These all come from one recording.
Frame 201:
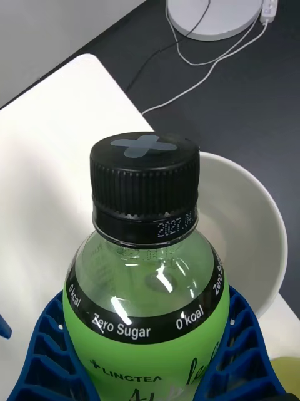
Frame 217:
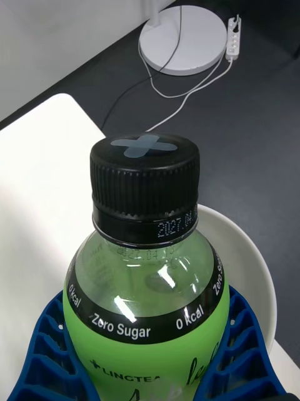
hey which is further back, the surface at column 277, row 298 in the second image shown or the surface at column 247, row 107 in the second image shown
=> The surface at column 247, row 107 in the second image shown.
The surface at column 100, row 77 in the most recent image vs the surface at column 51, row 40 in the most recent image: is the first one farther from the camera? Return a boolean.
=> True
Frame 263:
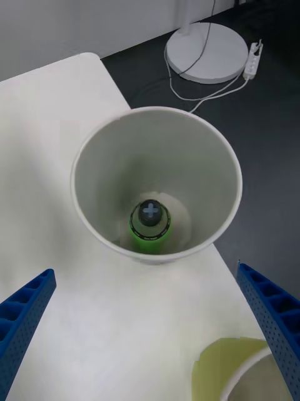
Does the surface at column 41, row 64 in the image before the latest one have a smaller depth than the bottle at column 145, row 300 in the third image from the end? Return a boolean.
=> False
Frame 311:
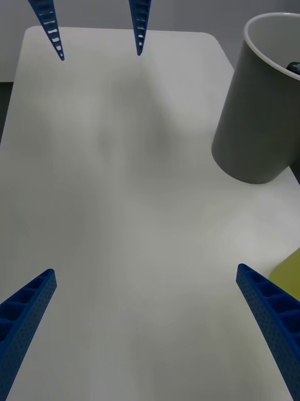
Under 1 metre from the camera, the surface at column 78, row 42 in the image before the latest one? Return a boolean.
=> False
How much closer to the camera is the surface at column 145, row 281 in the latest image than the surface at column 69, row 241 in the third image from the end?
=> 0.15 metres.
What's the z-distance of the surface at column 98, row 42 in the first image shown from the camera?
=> 1.60 metres.
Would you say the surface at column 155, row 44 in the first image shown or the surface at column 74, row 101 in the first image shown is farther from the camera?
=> The surface at column 155, row 44 in the first image shown.
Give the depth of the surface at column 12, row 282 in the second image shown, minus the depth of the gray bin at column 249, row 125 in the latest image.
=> 0.11 metres.
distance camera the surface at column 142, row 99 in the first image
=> 1.44 metres.
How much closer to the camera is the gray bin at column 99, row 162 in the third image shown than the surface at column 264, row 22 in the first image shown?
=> 1.05 metres.
